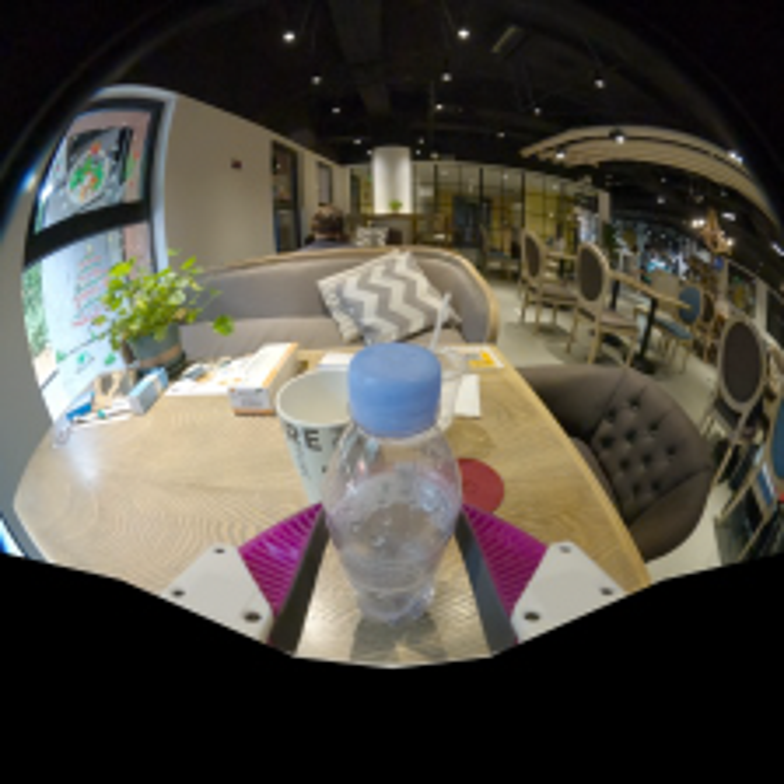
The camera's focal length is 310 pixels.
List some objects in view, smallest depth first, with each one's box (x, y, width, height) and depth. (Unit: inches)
white paper cup: [276, 368, 74, 136]; 11.1 in
red round coaster: [458, 458, 46, 53]; 12.8 in
tissue box: [228, 343, 70, 70]; 17.8 in
tissue box: [126, 368, 42, 48]; 18.5 in
chevron pillow: [336, 252, 105, 91]; 48.0 in
gray sofa: [182, 245, 315, 115]; 56.7 in
chevron pillow: [354, 228, 34, 20]; 135.0 in
white cylindrical lamp: [371, 147, 42, 67]; 159.7 in
green potted plant: [602, 220, 18, 39]; 162.6 in

